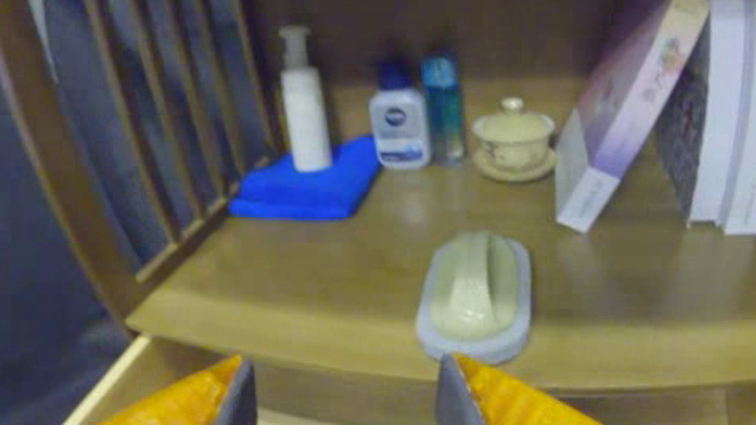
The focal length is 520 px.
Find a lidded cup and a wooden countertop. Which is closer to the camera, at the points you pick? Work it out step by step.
Lidded cup: pixel (514, 138), depth ≈ 48.6 cm
Wooden countertop: pixel (646, 313), depth ≈ 30.5 cm
Depths: 30.5 < 48.6
Closer to the camera: wooden countertop
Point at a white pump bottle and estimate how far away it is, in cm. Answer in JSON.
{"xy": [303, 101], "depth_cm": 57.3}
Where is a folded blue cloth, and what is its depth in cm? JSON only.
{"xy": [311, 187], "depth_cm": 53.1}
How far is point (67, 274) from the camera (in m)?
1.173
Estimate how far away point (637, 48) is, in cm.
36.8
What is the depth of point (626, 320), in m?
0.304
